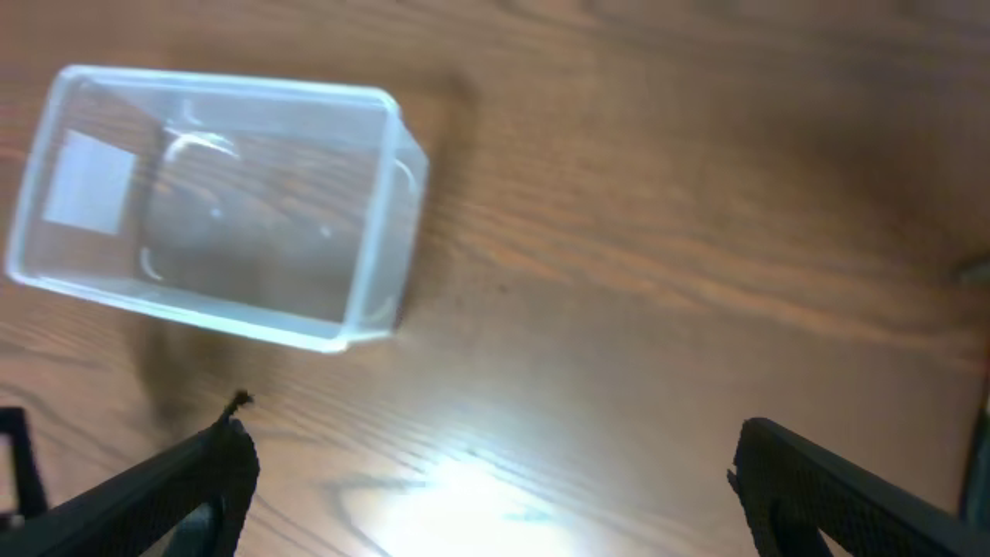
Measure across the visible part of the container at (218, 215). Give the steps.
True size ≈ 31.6 cm
Opposite edges: (31, 154), (413, 233)
Size in pixels = √((413 - 31)² + (233 - 154)²) = 390 px
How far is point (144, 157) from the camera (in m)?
0.484
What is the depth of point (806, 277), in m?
0.362
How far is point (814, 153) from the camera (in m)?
0.371
